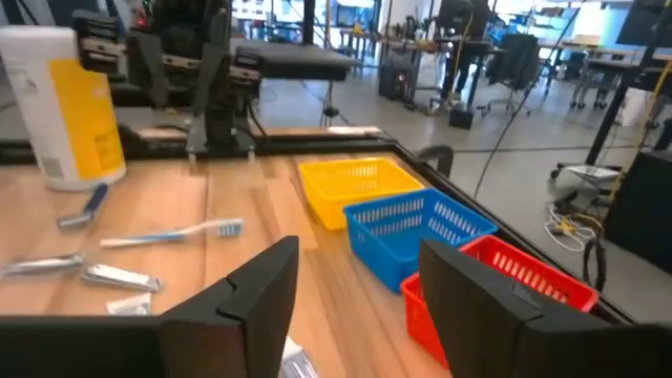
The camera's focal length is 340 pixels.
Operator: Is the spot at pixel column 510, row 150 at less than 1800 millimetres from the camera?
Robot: no
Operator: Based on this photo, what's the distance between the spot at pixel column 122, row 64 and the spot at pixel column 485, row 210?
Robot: 501 millimetres
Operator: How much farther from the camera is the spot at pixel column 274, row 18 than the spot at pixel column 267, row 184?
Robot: 3174 millimetres
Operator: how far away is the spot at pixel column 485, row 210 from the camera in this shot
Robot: 512 millimetres
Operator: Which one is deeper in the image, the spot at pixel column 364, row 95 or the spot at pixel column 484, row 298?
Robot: the spot at pixel column 364, row 95
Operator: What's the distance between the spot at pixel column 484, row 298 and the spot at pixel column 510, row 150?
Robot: 3929 millimetres
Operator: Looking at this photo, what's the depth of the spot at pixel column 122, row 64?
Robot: 347 millimetres
